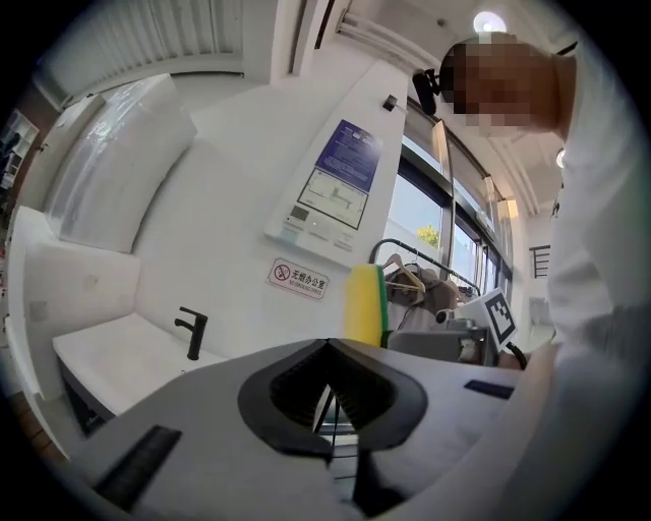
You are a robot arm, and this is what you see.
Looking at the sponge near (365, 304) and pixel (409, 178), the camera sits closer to the sponge near (365, 304).
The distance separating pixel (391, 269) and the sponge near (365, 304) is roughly 27.8 inches.
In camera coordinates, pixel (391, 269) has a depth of 30.7 inches.
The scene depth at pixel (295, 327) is 25.2 inches.
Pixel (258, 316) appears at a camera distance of 23.9 inches.
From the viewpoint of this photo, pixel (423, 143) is 66.6 inches away.
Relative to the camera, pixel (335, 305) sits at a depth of 27.4 inches.
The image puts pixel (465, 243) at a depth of 63.0 inches.
